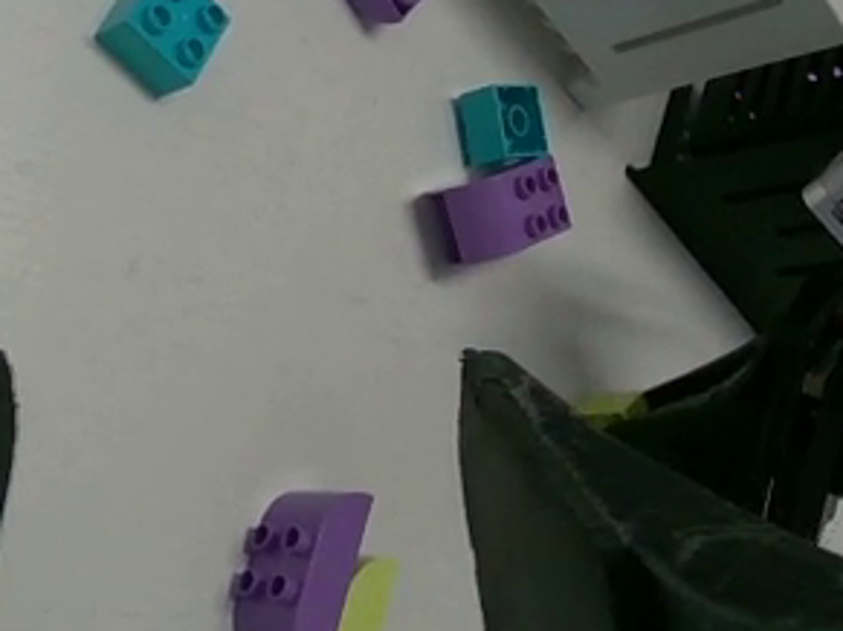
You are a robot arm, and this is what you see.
Question: To have a horizontal scan of the image reach the purple brick near (x=505, y=212) before the cyan lego near (x=163, y=30), should it begin at the right or left edge?
Answer: Right

Question: To give the purple brick near (x=505, y=212) more sideways clearance from the cyan lego near (x=163, y=30), which way should the purple brick near (x=505, y=212) be slid in the image, right or left?
Answer: Right

